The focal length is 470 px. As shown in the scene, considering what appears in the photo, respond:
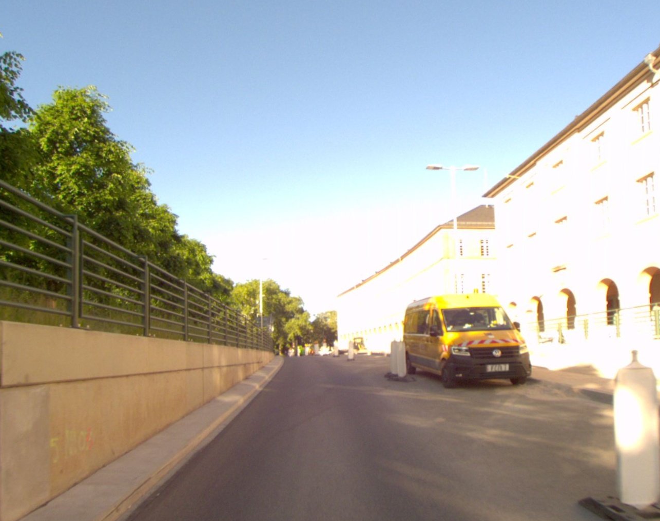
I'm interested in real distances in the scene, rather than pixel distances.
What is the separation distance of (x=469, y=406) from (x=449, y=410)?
590 mm

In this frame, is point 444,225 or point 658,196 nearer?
point 658,196

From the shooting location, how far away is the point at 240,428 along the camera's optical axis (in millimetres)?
7810

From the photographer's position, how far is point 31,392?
3.72 m

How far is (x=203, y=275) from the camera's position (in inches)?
1491

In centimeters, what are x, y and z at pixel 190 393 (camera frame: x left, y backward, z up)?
(251, -814, -238)

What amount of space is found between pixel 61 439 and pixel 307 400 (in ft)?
24.5

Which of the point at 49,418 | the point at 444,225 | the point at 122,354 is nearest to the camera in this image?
the point at 49,418

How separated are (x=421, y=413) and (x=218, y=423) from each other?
3.82 m

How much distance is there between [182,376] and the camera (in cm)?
778

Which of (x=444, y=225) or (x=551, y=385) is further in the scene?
(x=444, y=225)

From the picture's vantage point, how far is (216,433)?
746cm

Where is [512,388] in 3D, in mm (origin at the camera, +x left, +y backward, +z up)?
(-4635, -11497, -3256)

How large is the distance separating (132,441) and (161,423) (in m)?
1.07

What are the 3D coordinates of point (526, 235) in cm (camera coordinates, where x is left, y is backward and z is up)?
(-1427, -3466, 167)

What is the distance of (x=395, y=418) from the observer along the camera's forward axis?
824cm

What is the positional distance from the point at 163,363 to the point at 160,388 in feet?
1.36

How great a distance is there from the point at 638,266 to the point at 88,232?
24553 mm

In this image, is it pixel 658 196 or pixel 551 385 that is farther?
pixel 658 196

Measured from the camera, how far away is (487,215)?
5581 centimetres

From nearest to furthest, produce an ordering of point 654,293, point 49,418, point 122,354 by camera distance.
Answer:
point 49,418
point 122,354
point 654,293

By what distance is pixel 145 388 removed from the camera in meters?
6.13

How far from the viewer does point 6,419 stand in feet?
11.1
